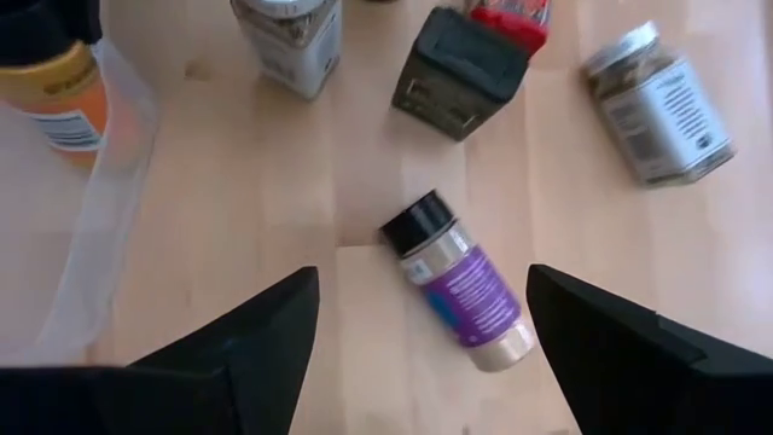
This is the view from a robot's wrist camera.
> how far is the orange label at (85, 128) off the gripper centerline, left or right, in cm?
16.0 cm to the left.
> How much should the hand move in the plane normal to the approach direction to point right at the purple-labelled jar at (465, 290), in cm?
3.6 cm to the right; 6.4 cm down.
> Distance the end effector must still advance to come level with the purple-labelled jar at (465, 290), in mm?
102 mm.
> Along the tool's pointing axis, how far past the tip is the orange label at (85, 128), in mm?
101 mm.
